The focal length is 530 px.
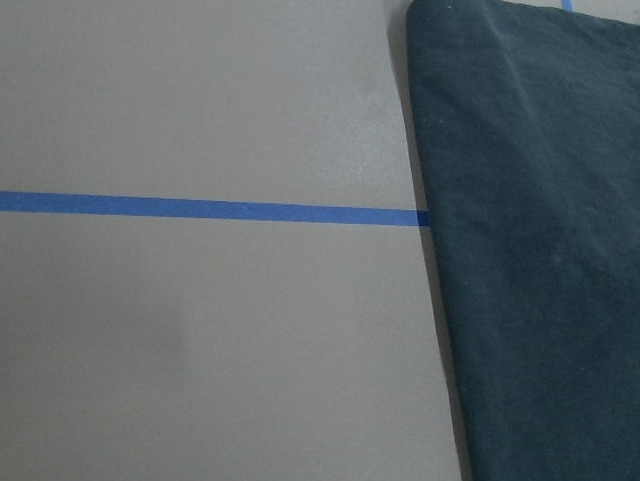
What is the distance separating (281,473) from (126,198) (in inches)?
6.23

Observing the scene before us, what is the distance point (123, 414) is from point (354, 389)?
11.5 cm

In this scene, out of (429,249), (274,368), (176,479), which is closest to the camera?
(176,479)

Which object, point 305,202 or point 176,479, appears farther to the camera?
point 305,202

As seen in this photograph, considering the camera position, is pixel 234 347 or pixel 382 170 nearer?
pixel 234 347

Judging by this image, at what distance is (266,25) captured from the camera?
322mm

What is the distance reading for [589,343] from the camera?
0.326 metres

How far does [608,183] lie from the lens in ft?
1.183

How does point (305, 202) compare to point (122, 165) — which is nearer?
point (122, 165)

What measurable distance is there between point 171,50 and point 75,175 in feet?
0.296

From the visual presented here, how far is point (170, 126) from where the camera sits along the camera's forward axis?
0.287 meters

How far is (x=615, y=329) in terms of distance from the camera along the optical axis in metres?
0.334

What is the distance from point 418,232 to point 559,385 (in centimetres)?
12.2

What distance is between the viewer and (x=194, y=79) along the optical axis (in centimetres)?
29.8

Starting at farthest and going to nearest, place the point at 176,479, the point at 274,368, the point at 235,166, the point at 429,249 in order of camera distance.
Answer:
the point at 429,249 → the point at 235,166 → the point at 274,368 → the point at 176,479

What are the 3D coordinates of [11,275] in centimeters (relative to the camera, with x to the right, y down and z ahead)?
(-14.3, 1.6, 24.5)

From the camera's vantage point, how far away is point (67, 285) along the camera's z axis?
9.92 inches

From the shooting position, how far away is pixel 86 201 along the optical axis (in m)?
0.264

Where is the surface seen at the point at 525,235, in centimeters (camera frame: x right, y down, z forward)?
(12.5, -0.3, 32.5)

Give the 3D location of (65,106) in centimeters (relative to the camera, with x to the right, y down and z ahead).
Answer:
(-13.1, -6.9, 27.2)

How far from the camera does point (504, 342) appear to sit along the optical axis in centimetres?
30.8

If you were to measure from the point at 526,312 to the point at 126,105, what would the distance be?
25.6cm

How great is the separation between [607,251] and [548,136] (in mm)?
85
